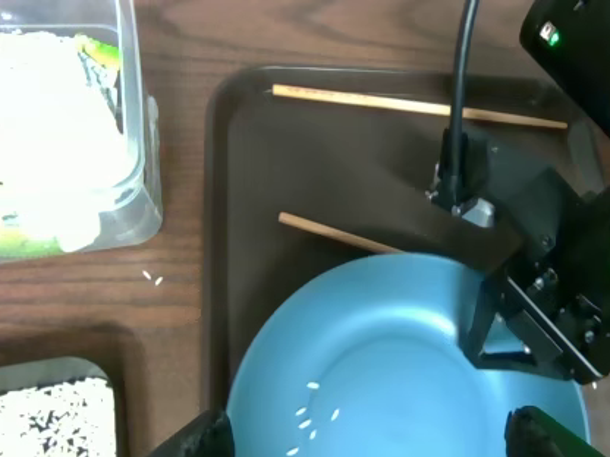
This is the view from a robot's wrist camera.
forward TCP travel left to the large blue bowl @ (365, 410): 15.8cm
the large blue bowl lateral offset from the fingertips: Left: 0.3cm
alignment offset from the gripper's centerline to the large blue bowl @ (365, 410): Left: 0.3cm, then down: 14.3cm
